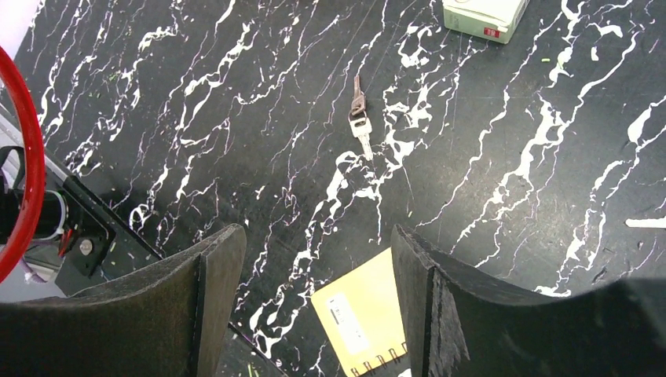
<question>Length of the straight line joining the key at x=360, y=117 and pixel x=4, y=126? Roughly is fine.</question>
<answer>It's about 58 cm.</answer>
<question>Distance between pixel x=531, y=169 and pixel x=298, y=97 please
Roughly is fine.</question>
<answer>22 cm or so.</answer>
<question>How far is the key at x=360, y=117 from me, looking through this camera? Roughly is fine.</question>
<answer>About 32 cm.</answer>
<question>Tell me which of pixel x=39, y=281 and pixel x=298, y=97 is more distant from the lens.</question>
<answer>My answer is pixel x=39, y=281.</answer>
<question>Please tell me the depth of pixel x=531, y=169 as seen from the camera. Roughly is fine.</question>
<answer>27 cm or so.</answer>
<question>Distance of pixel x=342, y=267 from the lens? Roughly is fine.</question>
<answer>About 32 cm.</answer>
